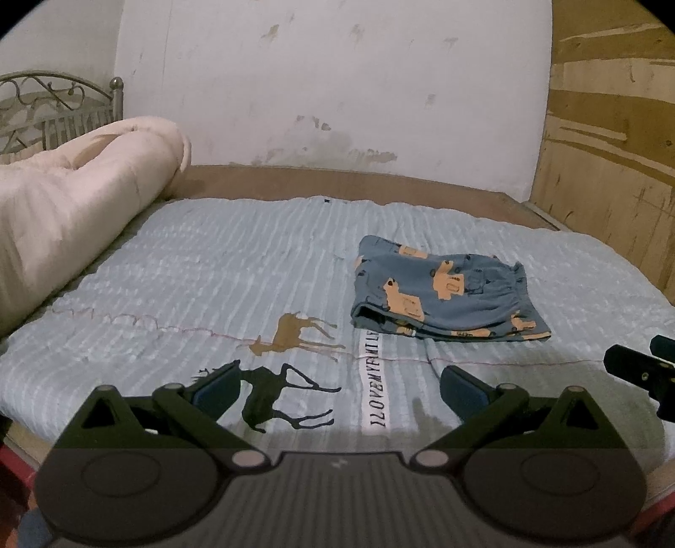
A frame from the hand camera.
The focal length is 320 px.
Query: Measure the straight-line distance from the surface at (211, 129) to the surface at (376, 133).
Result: 83 centimetres
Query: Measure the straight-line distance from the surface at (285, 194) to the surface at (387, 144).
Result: 67 centimetres
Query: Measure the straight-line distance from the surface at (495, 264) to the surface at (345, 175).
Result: 103 centimetres
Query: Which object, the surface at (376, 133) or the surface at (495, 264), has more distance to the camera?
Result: the surface at (376, 133)
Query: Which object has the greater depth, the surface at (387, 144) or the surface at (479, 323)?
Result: the surface at (387, 144)
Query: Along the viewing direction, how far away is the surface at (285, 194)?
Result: 97 centimetres
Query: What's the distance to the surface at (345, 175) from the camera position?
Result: 128 centimetres
